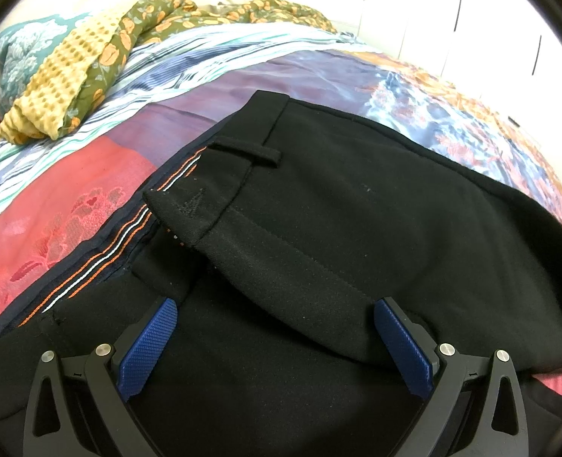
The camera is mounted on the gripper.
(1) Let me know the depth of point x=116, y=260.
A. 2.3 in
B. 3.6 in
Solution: B
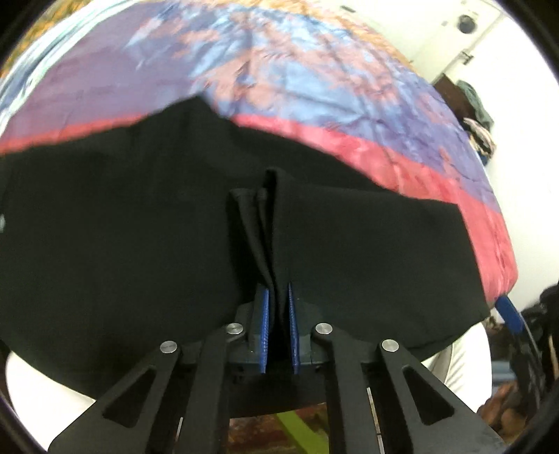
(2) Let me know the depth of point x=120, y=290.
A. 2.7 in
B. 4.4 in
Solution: B
